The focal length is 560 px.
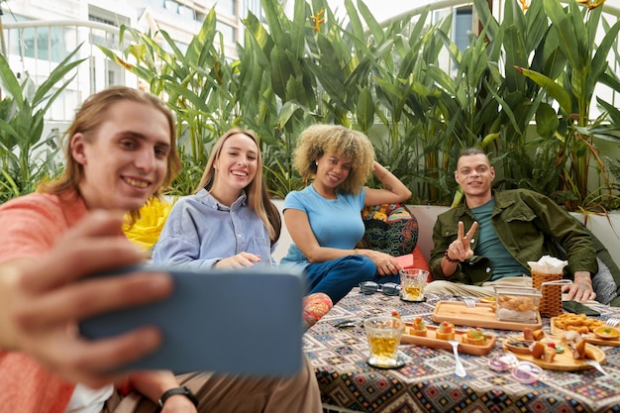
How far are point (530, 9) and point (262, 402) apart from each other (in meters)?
2.83

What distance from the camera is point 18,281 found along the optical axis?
1.32 feet

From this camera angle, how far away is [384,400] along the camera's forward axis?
124cm

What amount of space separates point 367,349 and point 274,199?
2358mm

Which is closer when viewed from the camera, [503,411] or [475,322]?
[503,411]

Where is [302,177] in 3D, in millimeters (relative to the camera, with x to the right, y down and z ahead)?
(-45, -172, 3359)

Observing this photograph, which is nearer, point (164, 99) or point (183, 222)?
point (183, 222)

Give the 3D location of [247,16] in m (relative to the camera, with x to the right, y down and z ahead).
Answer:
(-0.42, -1.27, 3.75)

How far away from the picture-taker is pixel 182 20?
10.7 m

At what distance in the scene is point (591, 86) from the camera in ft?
10.00

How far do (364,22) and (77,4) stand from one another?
268 inches

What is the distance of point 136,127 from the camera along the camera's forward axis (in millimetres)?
786

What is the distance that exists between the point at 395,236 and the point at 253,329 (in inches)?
105

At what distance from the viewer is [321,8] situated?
3.70m

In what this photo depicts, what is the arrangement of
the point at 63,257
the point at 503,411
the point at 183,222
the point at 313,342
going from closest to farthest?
the point at 63,257 → the point at 503,411 → the point at 313,342 → the point at 183,222

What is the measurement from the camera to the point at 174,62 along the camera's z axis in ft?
12.6

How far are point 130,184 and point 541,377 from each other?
3.19 ft

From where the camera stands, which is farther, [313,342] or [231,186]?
[231,186]

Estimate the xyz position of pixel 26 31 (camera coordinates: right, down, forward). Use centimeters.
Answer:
(-248, -153, 491)

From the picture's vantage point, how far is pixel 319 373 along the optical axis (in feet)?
4.27

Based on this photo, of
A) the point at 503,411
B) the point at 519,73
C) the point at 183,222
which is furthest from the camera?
the point at 519,73

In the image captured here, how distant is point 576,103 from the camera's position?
3.18 metres

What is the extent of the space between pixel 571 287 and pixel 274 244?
1271 mm
